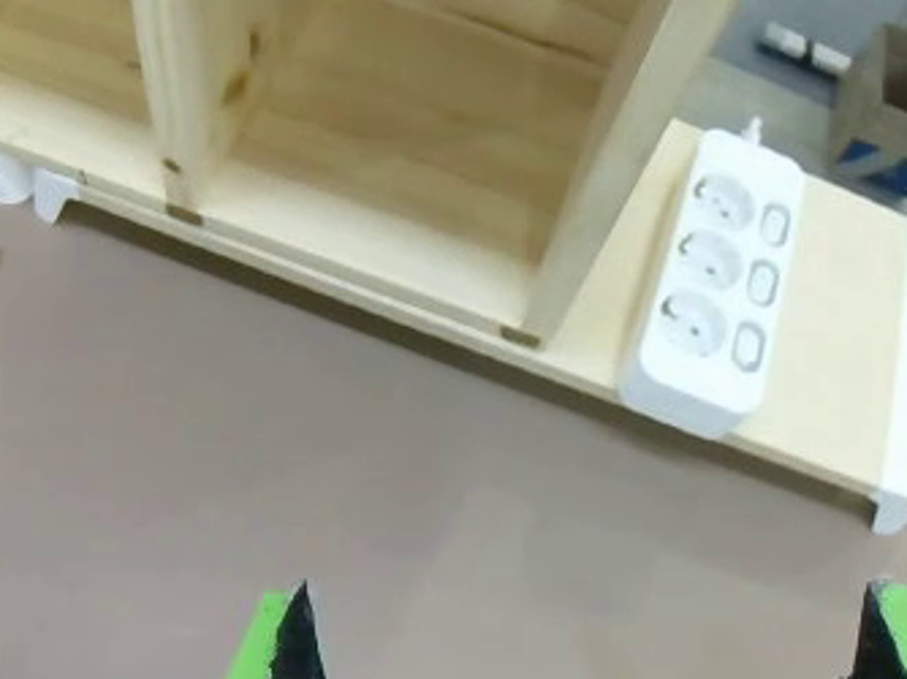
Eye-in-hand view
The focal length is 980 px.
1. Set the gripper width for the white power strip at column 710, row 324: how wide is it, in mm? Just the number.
69
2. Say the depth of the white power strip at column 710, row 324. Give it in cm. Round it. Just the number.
50
